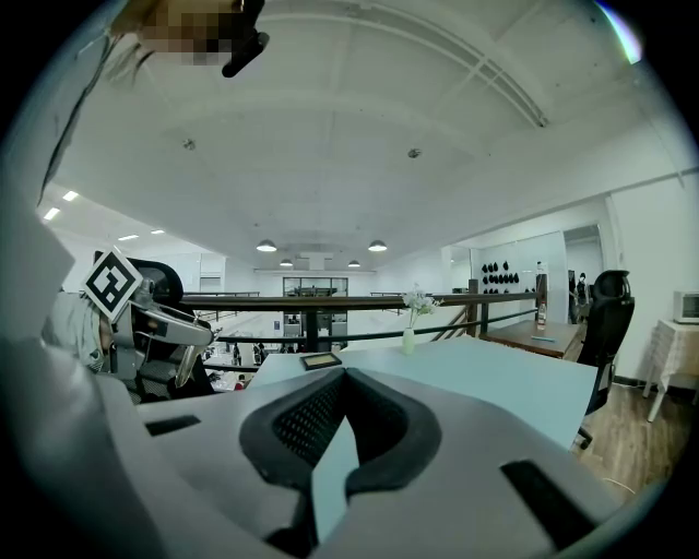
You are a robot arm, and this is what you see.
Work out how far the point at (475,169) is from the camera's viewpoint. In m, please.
2.25 m.
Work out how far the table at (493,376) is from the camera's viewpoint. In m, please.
0.43 m.
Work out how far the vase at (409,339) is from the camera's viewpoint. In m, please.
0.71 m.
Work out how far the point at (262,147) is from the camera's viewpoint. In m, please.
2.08 m.
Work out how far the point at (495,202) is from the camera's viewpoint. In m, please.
2.03 m.
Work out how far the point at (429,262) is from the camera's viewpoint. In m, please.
4.28 m.
